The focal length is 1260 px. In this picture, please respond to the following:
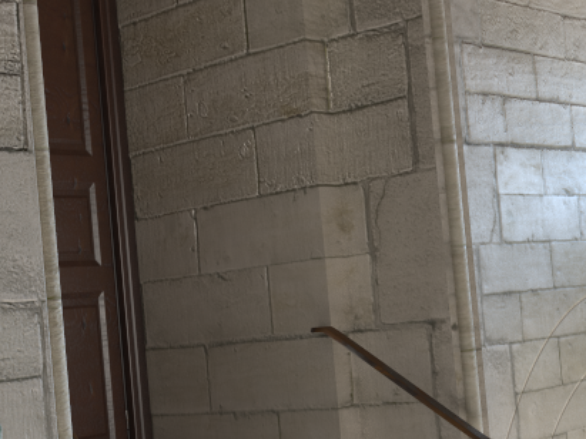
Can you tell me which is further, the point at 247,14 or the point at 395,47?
the point at 247,14

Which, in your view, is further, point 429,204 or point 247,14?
point 247,14

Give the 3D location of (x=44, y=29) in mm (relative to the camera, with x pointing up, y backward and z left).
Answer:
(573, -3860, 748)

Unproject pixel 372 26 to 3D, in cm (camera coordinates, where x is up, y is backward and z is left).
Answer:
(52, -346, -22)

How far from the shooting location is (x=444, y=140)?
3306mm

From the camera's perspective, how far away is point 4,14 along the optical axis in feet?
7.51

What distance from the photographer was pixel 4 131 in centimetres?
226

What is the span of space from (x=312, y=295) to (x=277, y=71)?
639mm

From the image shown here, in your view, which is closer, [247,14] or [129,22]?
[247,14]

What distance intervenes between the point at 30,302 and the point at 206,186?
1.55 meters

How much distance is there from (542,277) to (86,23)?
1.61 m

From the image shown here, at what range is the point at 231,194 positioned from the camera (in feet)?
12.1

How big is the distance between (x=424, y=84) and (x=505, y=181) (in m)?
0.36

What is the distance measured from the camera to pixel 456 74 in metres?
3.34

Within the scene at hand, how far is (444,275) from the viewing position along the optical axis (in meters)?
3.30

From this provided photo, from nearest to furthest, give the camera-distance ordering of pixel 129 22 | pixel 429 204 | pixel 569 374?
pixel 429 204
pixel 569 374
pixel 129 22

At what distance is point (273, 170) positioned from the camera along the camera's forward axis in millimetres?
3587

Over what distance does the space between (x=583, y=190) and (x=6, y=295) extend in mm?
2083

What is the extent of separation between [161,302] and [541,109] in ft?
4.22

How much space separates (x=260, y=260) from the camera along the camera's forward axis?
362 centimetres

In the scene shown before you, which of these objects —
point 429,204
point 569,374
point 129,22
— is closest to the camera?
point 429,204

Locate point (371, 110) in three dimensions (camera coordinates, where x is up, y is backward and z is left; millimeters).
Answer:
(297, -3460, -214)

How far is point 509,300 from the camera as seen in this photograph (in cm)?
340
